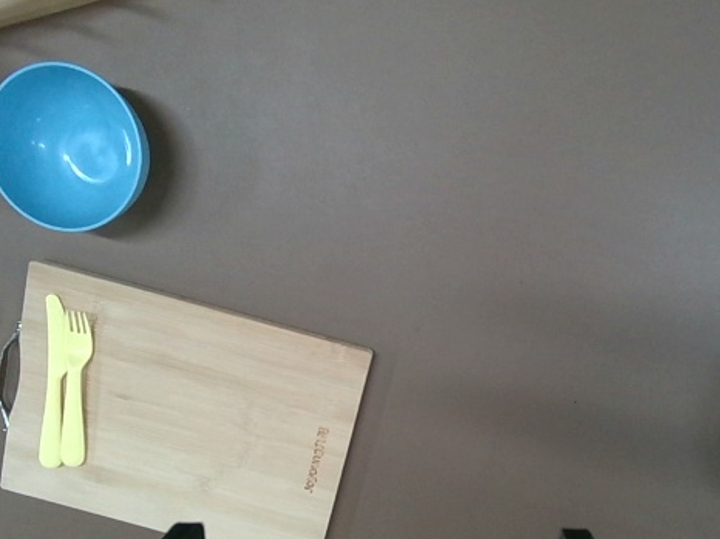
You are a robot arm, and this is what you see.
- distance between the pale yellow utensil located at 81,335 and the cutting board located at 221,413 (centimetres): 14.9
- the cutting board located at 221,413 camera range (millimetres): 575
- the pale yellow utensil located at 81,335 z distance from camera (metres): 0.560
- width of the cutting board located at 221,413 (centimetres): 32.4
